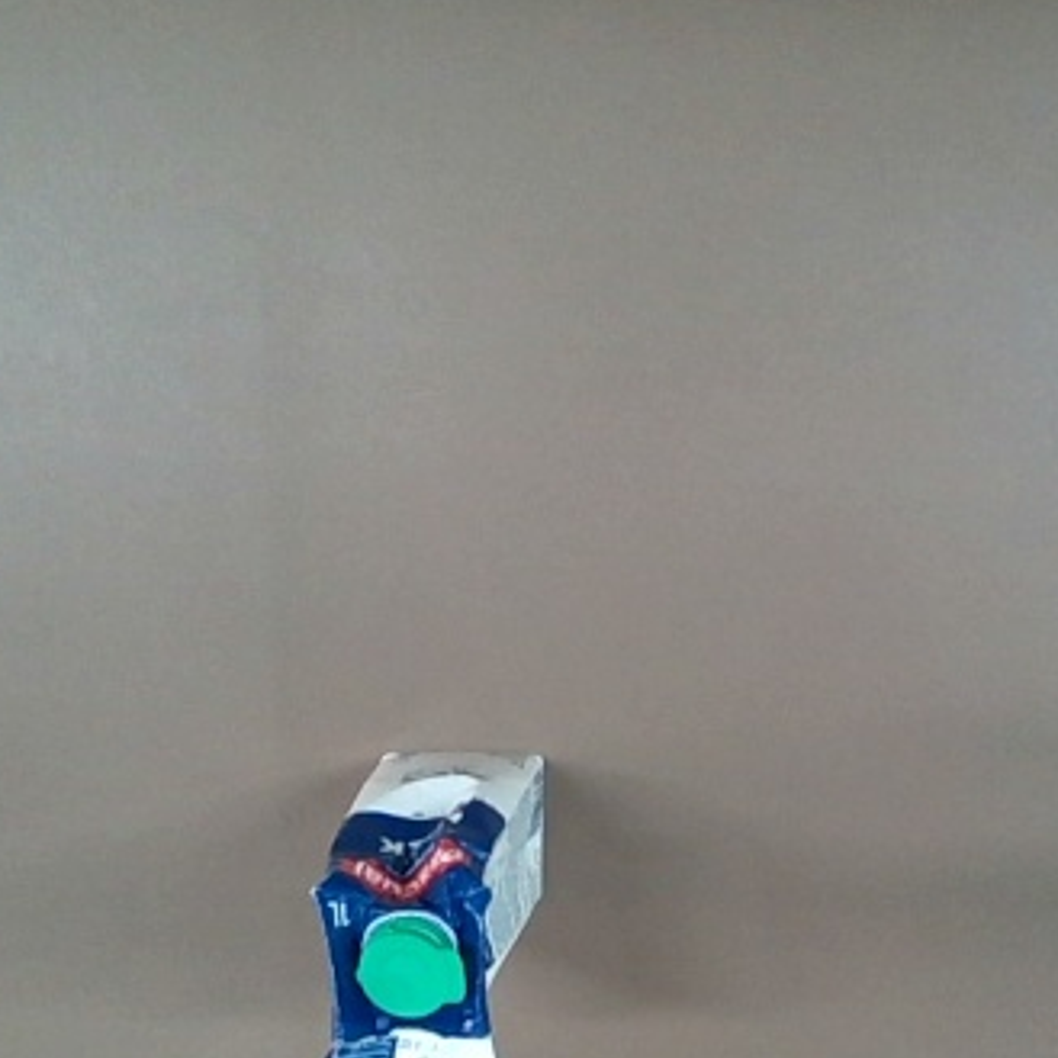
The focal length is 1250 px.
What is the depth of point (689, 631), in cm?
57.1
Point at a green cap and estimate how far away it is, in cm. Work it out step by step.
Location: (410, 969)
Opposite edges: (391, 913), (425, 1014)
Span in the image = sqrt((425 - 391)**2 + (1014 - 913)**2) = 107 px
Real span ~ 3.5 cm
Depth = focal length * real span / span in the image = 1250 * 3.5 / 107 = 40.9 cm
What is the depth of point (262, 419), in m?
0.550
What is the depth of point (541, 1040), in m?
0.612
